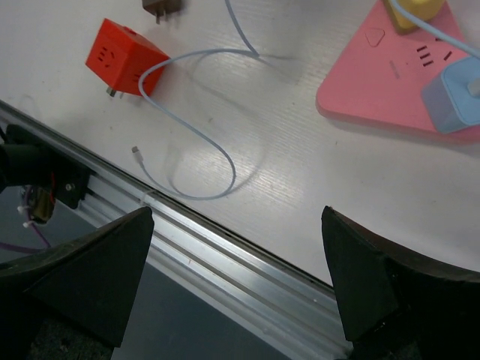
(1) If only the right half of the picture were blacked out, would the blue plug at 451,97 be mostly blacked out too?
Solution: yes
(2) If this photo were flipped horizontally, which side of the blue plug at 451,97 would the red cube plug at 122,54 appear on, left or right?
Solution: right
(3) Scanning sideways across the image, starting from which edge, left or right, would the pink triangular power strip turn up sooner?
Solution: right
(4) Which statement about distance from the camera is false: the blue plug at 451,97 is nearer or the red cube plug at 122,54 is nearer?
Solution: the red cube plug is nearer
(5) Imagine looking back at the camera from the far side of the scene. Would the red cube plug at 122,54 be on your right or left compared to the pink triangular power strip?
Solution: right
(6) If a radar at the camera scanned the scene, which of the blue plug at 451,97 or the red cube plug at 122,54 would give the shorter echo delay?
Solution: the blue plug
